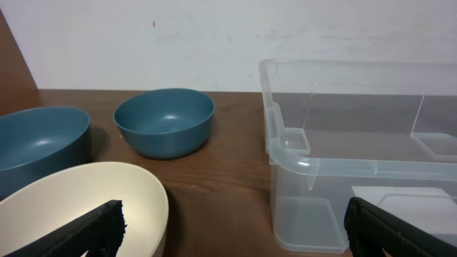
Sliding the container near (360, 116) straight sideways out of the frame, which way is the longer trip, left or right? left
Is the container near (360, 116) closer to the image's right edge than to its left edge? yes
